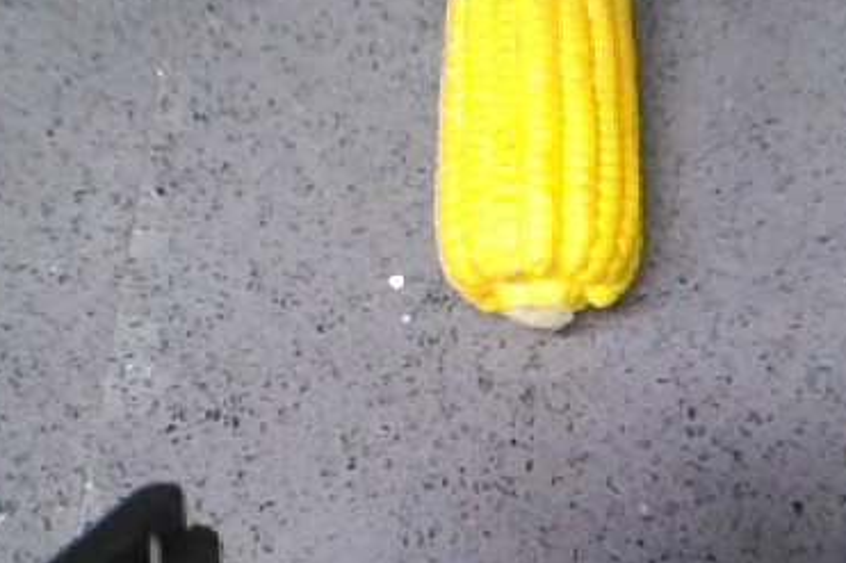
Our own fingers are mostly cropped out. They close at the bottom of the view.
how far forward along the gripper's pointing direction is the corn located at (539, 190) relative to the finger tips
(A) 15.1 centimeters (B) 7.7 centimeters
(A) 15.1 centimeters

